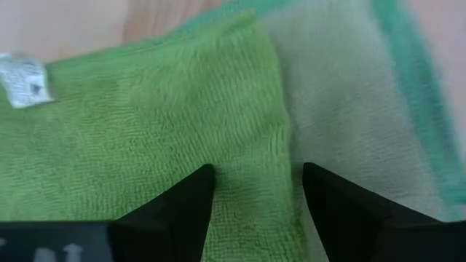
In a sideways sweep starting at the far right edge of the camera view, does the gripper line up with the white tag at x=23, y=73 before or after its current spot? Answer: after
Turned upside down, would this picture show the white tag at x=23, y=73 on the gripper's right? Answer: yes
